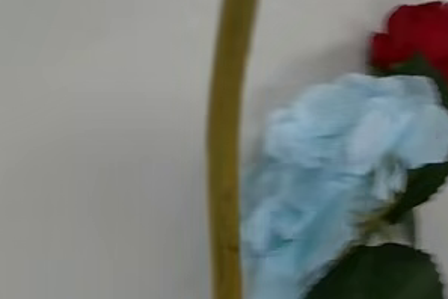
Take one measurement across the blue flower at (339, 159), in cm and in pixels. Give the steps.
Actual size ≈ 16.2 cm
Edges: (246, 264), (412, 77)
Apparent size = sqrt((412 - 246)^2 + (264 - 77)^2) = 250 px
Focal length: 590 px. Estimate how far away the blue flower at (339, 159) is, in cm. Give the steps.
Depth = focal length * actual size / apparent size = 590 * 16.2 / 250 = 38.2 cm
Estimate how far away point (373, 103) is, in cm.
36.3
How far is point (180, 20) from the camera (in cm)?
39.3
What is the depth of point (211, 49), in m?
0.40
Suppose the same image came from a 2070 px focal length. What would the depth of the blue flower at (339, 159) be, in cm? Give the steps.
Depth = focal length * actual size / apparent size = 2070 * 16.2 / 250 = 134.1 cm
